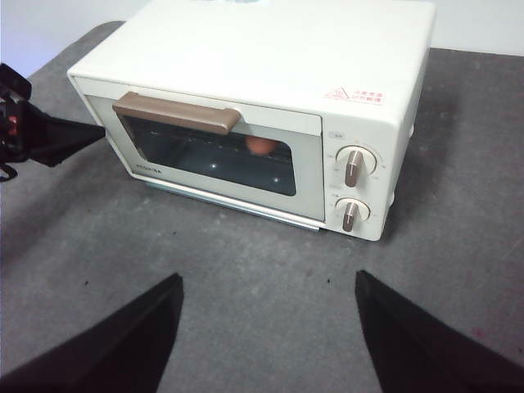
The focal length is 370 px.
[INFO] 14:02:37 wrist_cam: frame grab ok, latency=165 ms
Input: up/down in my cam frame to face the oven near 271,50
Output: Go up to aim at the oven near 271,50.
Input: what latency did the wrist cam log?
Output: 165 ms
Input: how far forward must the claw go to be level with the oven near 271,50
Report lengths in m.
Output: 0.305 m.
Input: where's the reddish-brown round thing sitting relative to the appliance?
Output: It's inside the appliance, behind the glass door.
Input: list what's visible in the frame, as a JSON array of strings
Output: ["white toaster oven", "reddish-brown round object", "dark grey surface", "black gripper fingers", "black pointed object at the left edge"]
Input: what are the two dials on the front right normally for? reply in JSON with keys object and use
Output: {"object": "control knobs", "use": "setting the cooking controls, such as heat or time"}
